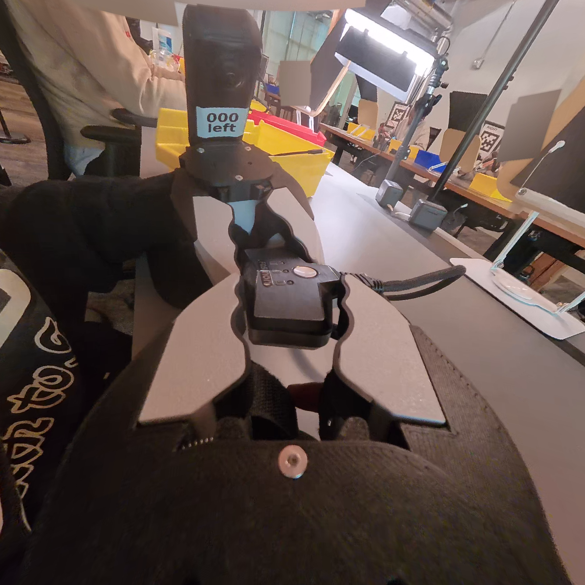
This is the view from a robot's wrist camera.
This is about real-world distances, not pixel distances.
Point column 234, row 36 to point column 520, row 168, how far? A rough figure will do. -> 57 centimetres
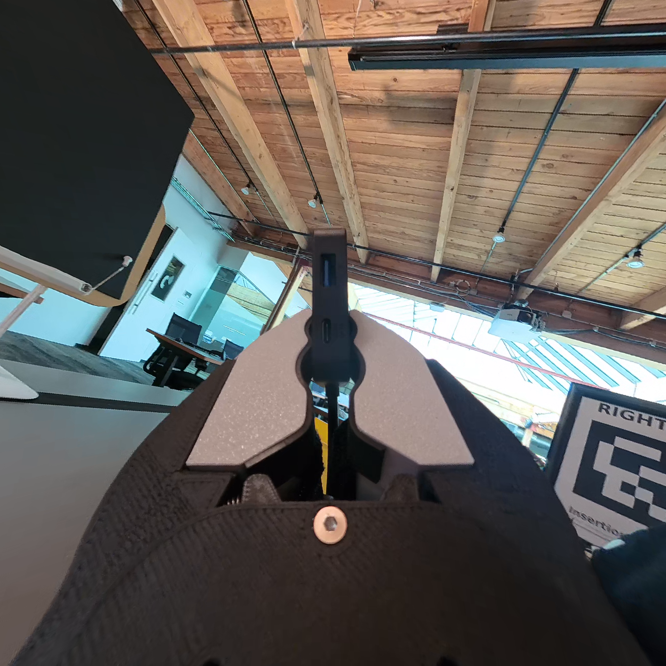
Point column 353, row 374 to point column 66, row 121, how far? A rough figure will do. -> 56 centimetres
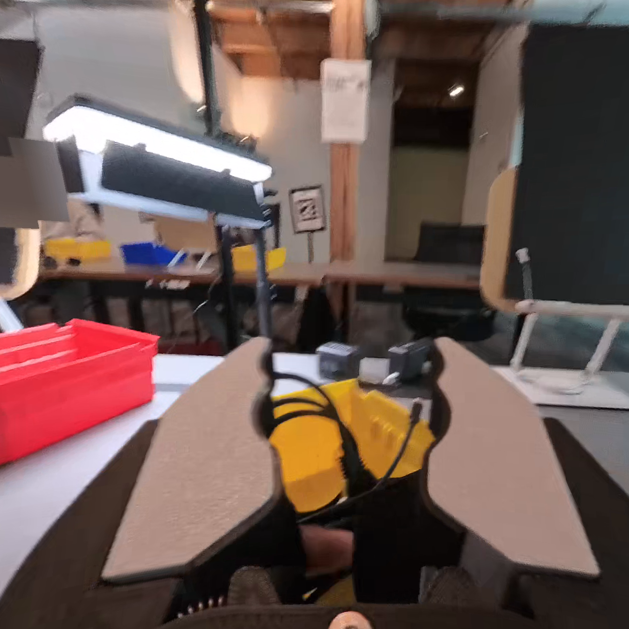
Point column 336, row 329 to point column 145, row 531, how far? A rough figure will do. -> 243 centimetres
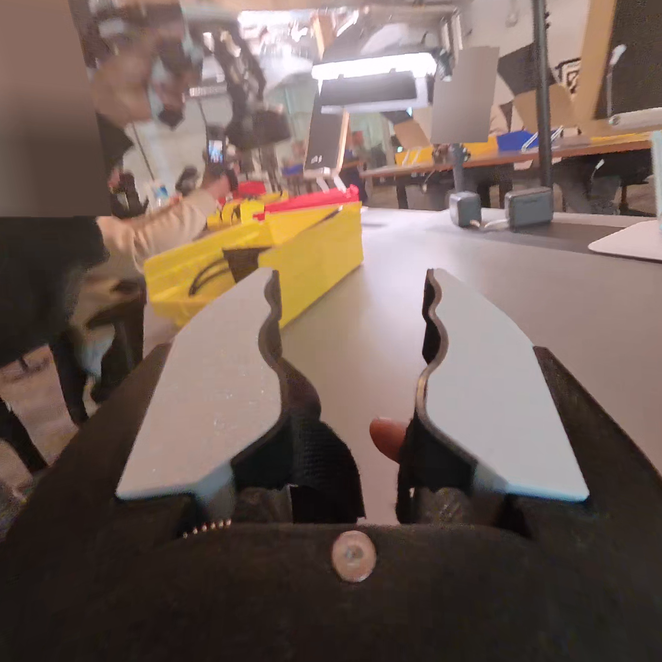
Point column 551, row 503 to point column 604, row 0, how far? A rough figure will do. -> 66 centimetres
